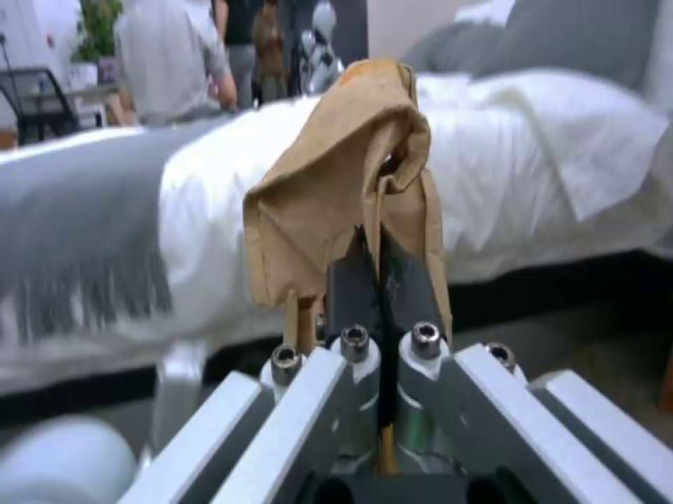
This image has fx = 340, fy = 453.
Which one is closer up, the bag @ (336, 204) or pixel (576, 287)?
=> The bag @ (336, 204)
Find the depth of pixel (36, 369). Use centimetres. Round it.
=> 59 centimeters
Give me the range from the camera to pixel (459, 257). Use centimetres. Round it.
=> 68 centimeters
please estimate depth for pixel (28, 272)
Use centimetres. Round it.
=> 57 centimeters
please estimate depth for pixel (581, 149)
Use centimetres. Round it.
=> 61 centimeters
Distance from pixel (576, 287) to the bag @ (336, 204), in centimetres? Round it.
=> 87 centimeters
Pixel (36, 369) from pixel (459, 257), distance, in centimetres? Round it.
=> 79 centimeters
